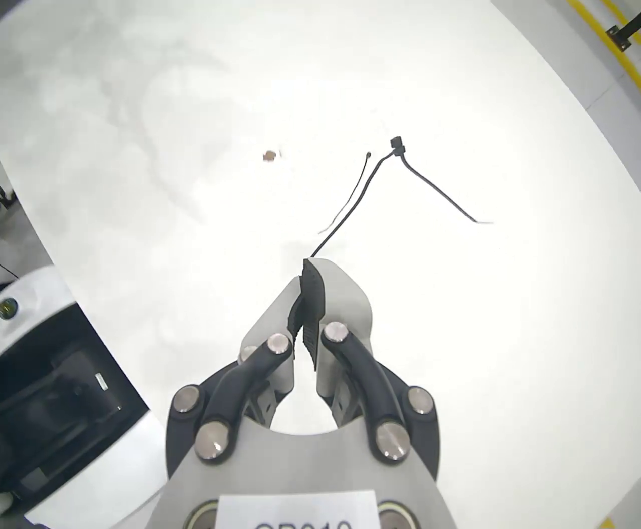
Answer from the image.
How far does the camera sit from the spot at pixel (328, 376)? about 86 mm
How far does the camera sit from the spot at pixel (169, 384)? about 219 mm
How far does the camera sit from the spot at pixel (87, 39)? about 253 mm
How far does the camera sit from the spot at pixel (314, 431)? about 221 mm
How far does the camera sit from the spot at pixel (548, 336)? about 237 mm
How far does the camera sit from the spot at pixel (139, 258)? about 229 mm
